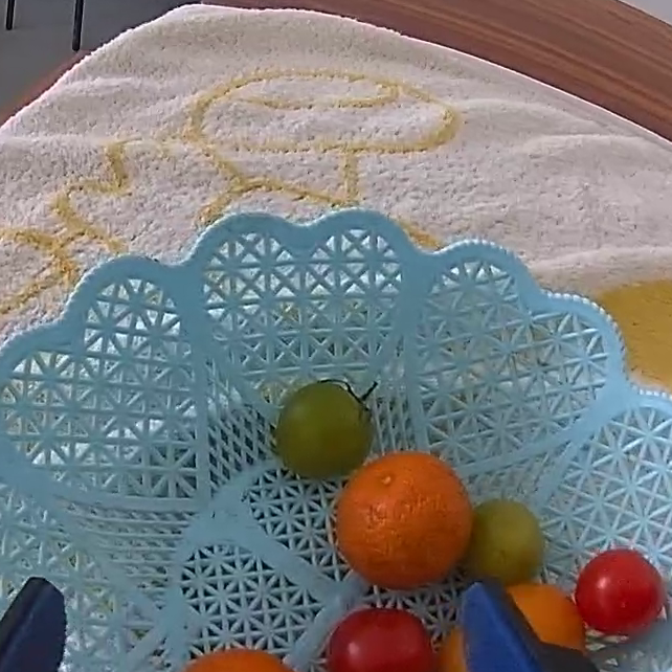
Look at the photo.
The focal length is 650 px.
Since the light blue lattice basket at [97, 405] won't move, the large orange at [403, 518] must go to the left in the image to meet it.
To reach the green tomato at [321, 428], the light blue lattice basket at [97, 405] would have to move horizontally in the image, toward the right.
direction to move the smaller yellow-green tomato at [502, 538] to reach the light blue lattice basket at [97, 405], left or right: left
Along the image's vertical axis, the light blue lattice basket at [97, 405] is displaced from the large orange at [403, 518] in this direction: up.
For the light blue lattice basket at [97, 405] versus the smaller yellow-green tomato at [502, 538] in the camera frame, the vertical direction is up.
